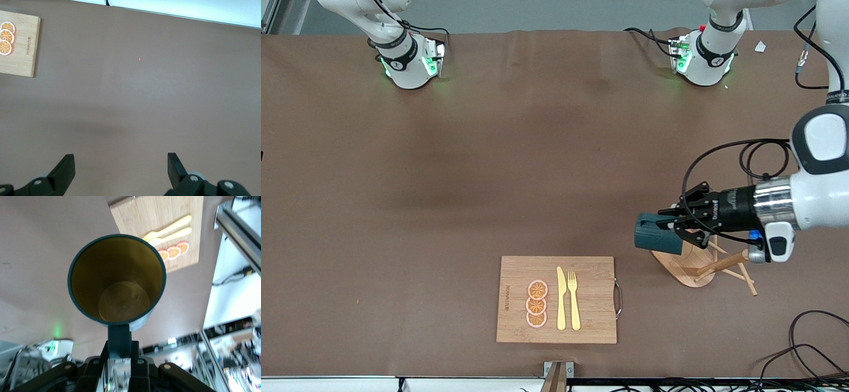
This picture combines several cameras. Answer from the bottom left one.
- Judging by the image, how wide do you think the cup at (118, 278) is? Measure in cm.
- 8.1 centimeters.
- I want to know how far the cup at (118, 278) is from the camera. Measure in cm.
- 21.6 centimeters.
